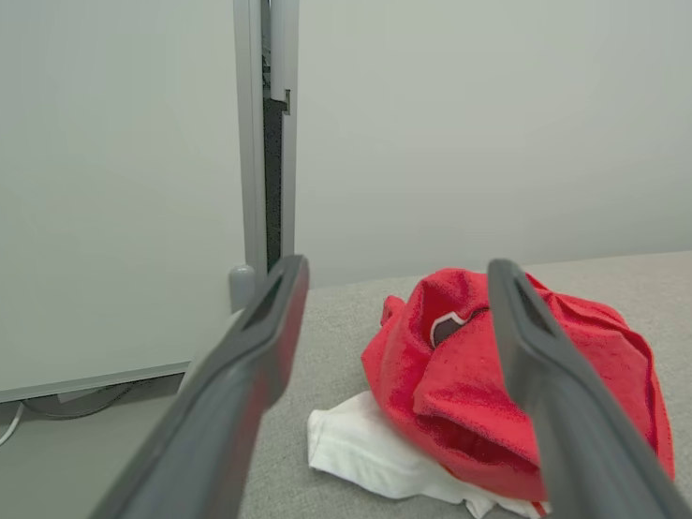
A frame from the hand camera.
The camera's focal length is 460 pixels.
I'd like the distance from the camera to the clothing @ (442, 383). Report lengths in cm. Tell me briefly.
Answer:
It's roughly 20.8 centimetres from the lens.
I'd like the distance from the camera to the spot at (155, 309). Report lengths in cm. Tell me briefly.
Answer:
It's roughly 71.3 centimetres from the lens.
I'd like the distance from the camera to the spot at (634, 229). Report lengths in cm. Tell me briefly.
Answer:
It's roughly 93.2 centimetres from the lens.
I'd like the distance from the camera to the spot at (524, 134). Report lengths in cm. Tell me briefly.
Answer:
It's roughly 75.0 centimetres from the lens.
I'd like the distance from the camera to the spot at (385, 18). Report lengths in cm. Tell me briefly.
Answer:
It's roughly 61.1 centimetres from the lens.
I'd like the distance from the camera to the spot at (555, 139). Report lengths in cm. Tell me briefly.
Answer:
It's roughly 77.1 centimetres from the lens.
